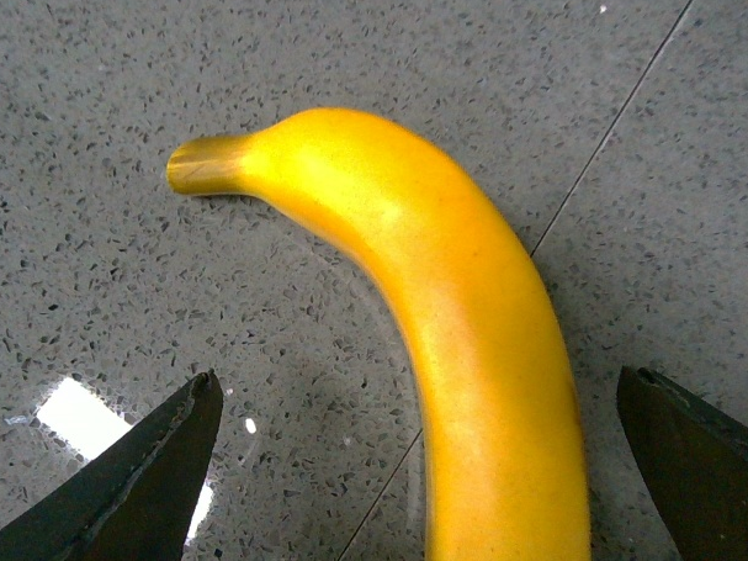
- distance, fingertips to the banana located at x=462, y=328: 0.016 metres
